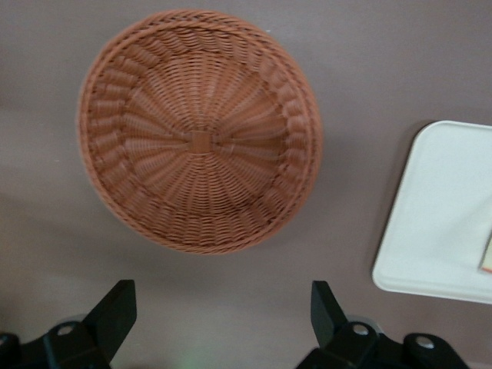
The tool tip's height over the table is 26.5 centimetres.
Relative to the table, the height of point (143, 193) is 1.6 centimetres.
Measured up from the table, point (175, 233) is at 3.9 centimetres.
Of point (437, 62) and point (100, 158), point (437, 62) is lower.
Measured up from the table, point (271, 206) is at 3.2 centimetres.
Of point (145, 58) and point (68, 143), point (68, 143) is lower.
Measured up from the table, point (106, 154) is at 3.3 centimetres.
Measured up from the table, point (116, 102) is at 2.2 centimetres.
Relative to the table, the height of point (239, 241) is 4.9 centimetres.
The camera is 39.9 centimetres above the table.
